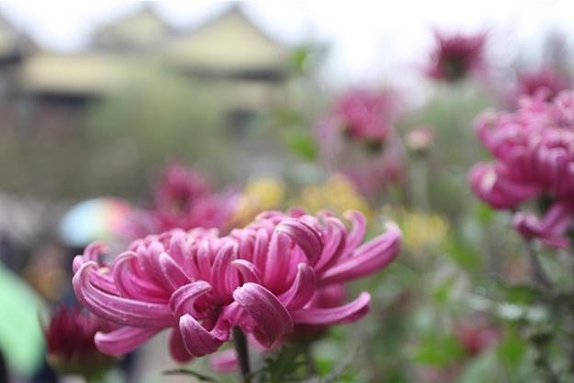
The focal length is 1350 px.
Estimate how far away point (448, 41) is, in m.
1.50
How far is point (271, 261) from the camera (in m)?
0.87
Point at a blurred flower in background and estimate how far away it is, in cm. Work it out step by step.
Position in the image: (182, 204)
Edge pixels: (132, 215), (233, 194)
Size in pixels = √((233 − 132)² + (215 − 194)²) = 103 px
Physical size ≈ 10.0 cm
Depth = focal length × physical size / size in pixels = 1350 × 10.0 / 103 = 131.1 cm
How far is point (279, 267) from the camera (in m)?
0.88
